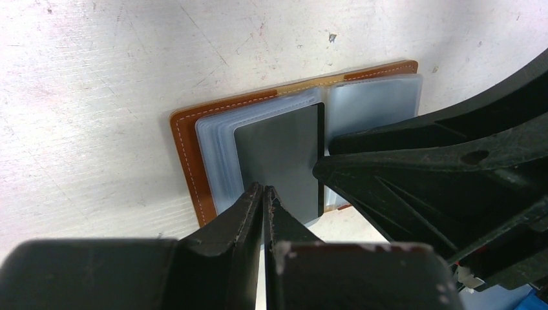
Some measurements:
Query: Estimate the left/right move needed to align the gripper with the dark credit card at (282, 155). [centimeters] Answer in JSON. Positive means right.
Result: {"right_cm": 1.0}
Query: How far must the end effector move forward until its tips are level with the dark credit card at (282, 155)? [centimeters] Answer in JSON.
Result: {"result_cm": 2.1}
